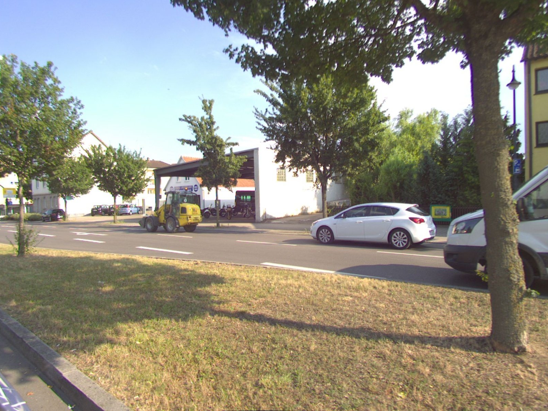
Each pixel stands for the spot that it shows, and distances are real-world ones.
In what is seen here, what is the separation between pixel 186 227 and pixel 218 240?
13.8ft

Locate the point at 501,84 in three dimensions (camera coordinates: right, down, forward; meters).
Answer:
(1.94, -1.00, 2.97)

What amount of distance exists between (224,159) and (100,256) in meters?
13.6

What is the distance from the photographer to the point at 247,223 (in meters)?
25.4

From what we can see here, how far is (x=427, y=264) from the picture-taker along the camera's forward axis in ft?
26.7

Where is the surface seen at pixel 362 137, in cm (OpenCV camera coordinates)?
(395, -294, 1548)

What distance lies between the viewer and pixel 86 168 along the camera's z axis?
102 ft

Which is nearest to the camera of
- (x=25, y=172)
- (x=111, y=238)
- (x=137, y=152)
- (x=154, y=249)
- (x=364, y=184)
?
(x=25, y=172)

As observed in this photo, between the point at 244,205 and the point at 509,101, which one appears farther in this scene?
the point at 244,205

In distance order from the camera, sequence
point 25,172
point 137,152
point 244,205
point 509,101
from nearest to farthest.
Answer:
1. point 509,101
2. point 25,172
3. point 137,152
4. point 244,205

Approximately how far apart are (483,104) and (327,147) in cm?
1323

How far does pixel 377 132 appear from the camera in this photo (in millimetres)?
16229

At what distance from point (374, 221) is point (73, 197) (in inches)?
1542

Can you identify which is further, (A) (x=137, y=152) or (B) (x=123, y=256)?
(A) (x=137, y=152)

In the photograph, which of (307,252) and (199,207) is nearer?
(307,252)

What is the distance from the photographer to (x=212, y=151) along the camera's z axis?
21.4 m

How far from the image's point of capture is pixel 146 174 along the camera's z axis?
103 ft

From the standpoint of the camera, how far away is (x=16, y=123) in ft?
25.1

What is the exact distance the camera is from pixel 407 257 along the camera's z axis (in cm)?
914

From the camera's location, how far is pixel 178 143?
69.0ft

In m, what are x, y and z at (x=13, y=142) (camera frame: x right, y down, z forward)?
(-6.26, -1.46, 8.00)

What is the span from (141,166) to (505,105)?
31232 mm

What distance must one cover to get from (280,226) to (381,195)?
7.12m
